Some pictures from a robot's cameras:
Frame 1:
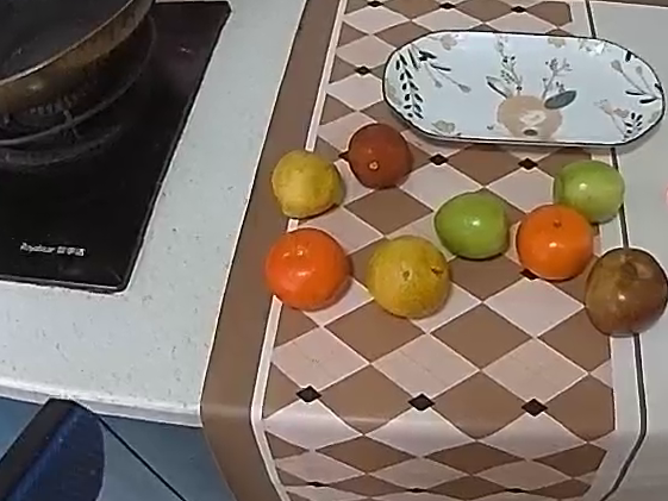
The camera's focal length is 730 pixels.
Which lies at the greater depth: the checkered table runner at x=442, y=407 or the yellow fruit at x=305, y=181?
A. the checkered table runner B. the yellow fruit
B. the yellow fruit
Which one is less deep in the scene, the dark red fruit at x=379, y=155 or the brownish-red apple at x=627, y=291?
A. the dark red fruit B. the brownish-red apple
B. the brownish-red apple
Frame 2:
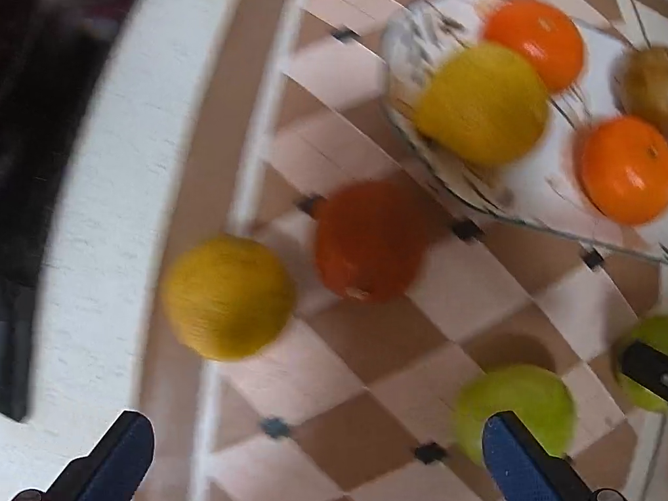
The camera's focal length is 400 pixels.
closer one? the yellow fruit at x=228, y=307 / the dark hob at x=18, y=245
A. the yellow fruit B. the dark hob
A. the yellow fruit
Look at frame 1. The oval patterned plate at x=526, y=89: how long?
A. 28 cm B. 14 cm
A. 28 cm
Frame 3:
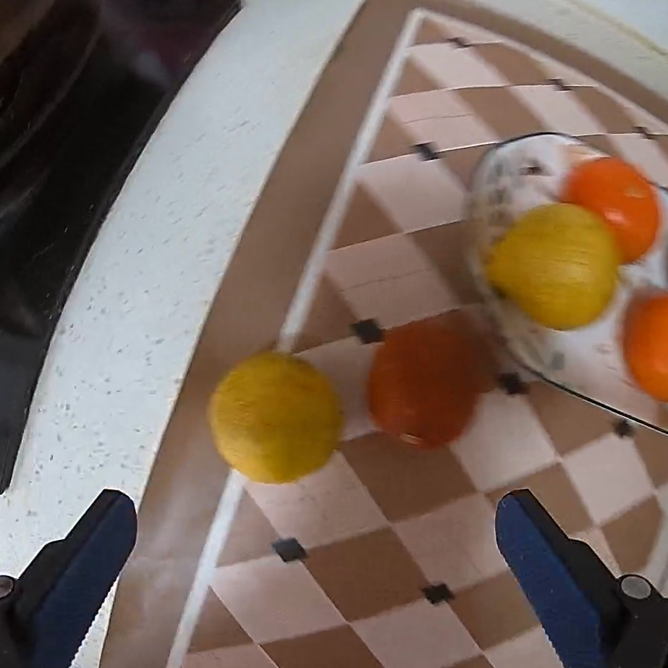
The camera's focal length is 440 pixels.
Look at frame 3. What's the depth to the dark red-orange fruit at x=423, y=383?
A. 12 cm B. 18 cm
B. 18 cm
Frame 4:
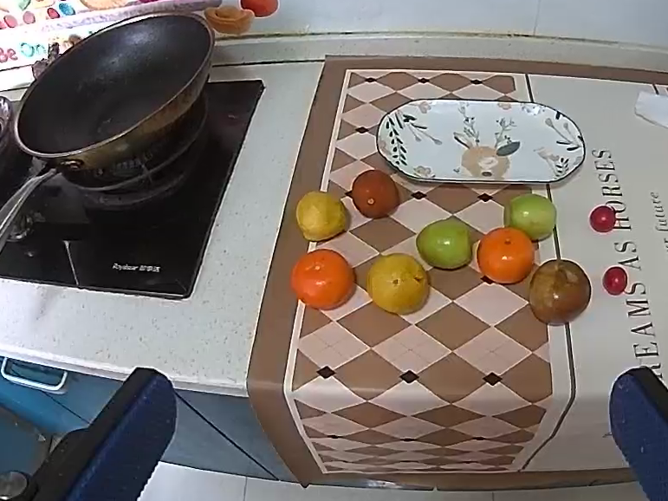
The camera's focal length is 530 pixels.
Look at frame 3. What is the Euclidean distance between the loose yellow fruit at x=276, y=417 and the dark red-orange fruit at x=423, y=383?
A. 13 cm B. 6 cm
B. 6 cm
